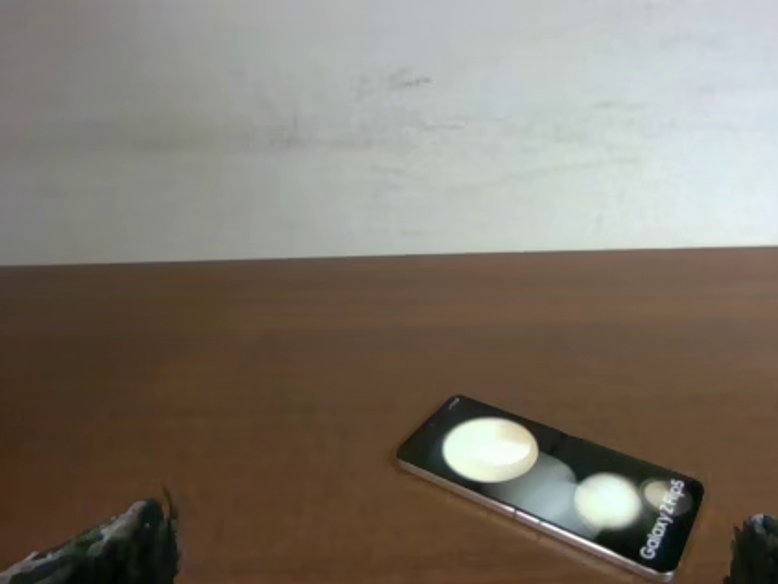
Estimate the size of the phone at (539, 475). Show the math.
True span ~ 16.8 cm
Endpoints: (419, 427), (687, 535)
Span in the image = sqrt((687 - 419)**2 + (535 - 427)**2) = 289 px
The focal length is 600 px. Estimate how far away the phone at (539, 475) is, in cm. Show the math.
Distance = focal length * true span / span in the image = 600 * 16.8 / 289 = 34.9 cm
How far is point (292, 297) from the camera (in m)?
0.550
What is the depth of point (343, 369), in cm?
44.6
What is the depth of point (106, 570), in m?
0.077
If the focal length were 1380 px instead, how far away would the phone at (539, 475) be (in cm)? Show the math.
Distance = focal length * true span / span in the image = 1380 * 16.8 / 289 = 80.2 cm
